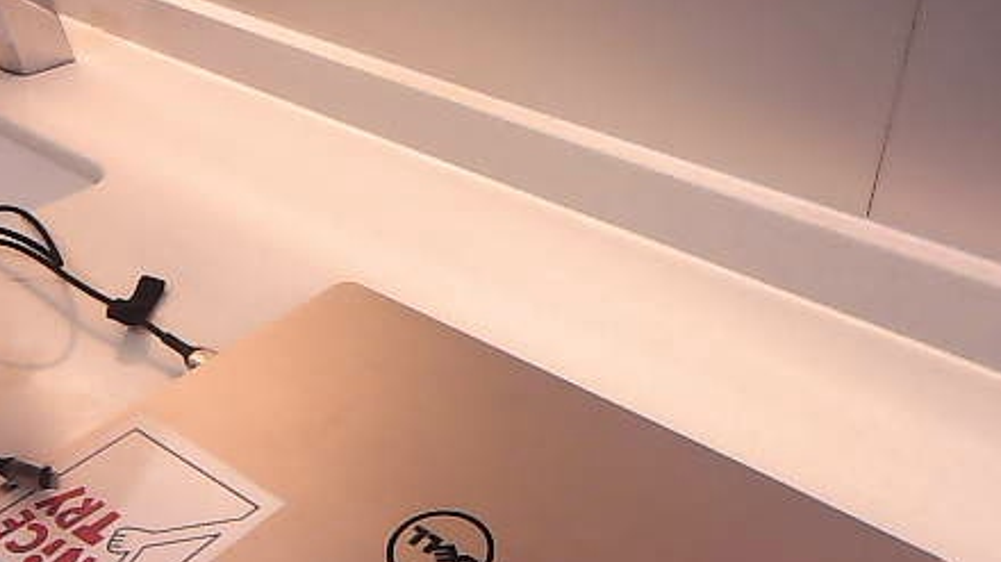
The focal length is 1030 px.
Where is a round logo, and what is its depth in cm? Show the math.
Location: (440, 551)
Endpoints: (387, 551), (492, 551)
Span in the image = 492 - 387 = 105 px
Physical span ≈ 3.9 cm
Distance = focal length × physical span / span in the image = 1030 × 3.9 / 105 = 38.3 cm
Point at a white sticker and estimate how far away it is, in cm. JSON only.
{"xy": [146, 510], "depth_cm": 40.2}
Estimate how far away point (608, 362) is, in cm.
52.5
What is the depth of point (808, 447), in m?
0.479
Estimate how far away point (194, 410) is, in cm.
45.2
